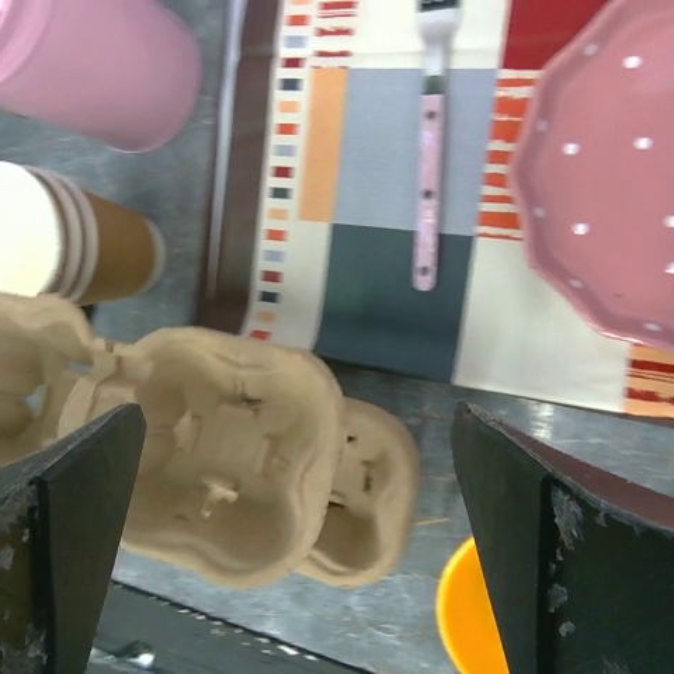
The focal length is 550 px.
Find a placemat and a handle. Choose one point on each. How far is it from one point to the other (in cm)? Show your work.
Placemat: at (332, 294), depth: about 36.3 cm
Handle: at (426, 242), depth: about 33.4 cm
Gap in the image plane: about 6.3 cm
Depth gap = 36.3 - 33.4 = 2.9 cm
Straight-line distance = sqrt(gap in the image plane^2 + depth gap^2) = sqrt(6.3^2 + 2.9^2) = 6.9 cm
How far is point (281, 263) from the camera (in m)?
0.374
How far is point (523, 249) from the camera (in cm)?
32.2
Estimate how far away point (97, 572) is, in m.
0.116
